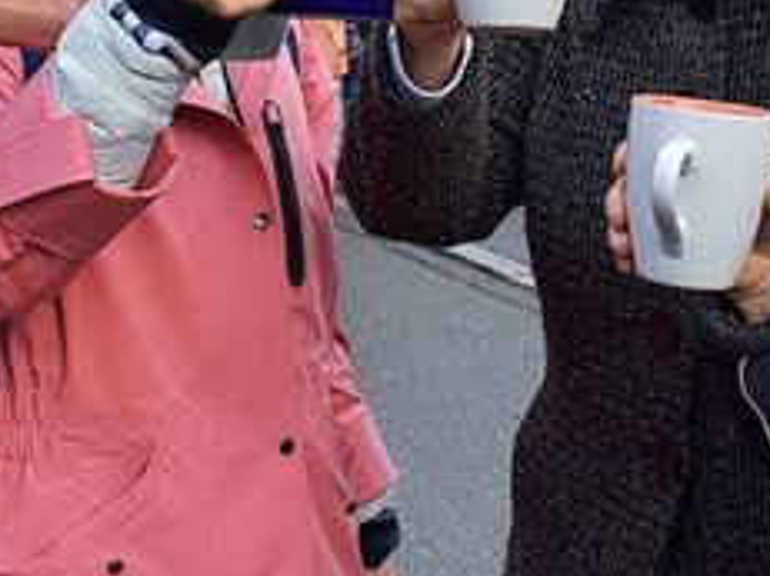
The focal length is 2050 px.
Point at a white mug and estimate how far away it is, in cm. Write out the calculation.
Pixel: (695, 188)
Edges: (688, 288), (705, 101)
Span in the image = √((705 - 688)² + (288 - 101)²) = 188 px
True span ≈ 10.2 cm
Distance from the camera = focal length · true span / span in the image = 2050 · 10.2 / 188 = 111.2 cm
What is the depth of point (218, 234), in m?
1.296
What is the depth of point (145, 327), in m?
1.254
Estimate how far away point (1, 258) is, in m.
1.126
